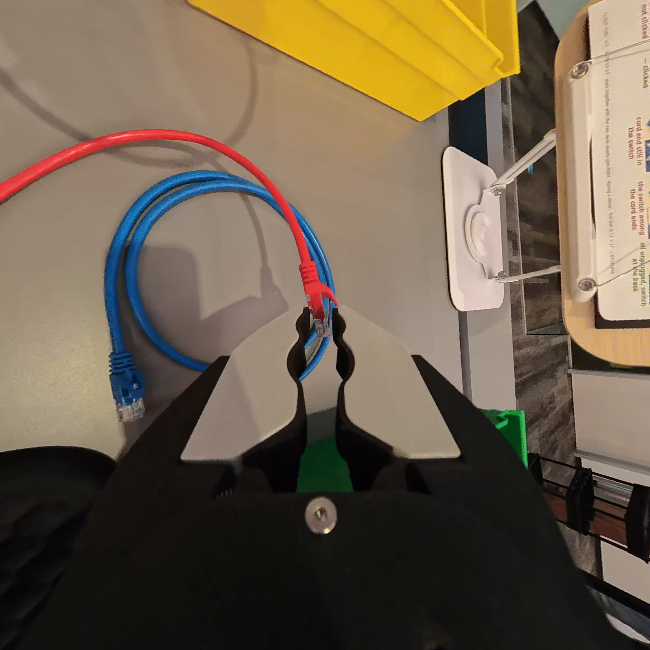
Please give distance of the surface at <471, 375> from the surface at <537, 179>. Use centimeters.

In the real scene, the surface at <471, 375> and the surface at <537, 179> are separated by 334 cm, point to point.

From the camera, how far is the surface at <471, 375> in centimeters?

The camera sees the surface at <471, 375> at a depth of 40 cm.

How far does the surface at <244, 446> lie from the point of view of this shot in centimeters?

The z-distance from the camera to the surface at <244, 446> is 7 cm.

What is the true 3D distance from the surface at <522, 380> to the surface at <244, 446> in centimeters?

In the real scene, the surface at <522, 380> and the surface at <244, 446> are separated by 284 cm, point to point.

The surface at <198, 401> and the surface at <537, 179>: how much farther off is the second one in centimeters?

Compared with the surface at <198, 401>, the surface at <537, 179> is farther from the lens by 262 cm.

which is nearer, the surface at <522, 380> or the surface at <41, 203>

Checking the surface at <522, 380> against the surface at <41, 203>, the one with less depth is the surface at <41, 203>.

